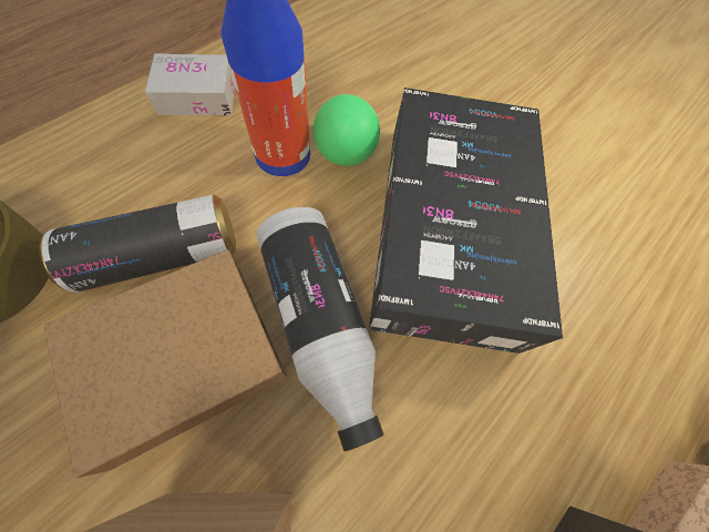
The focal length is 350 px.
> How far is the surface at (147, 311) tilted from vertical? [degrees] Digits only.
90
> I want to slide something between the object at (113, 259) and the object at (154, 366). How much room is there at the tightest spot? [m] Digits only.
0.006
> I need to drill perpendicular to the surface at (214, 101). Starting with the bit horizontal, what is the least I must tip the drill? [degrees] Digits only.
0
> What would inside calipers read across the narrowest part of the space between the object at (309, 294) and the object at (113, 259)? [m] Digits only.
0.021
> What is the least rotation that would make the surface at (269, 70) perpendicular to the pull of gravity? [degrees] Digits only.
90
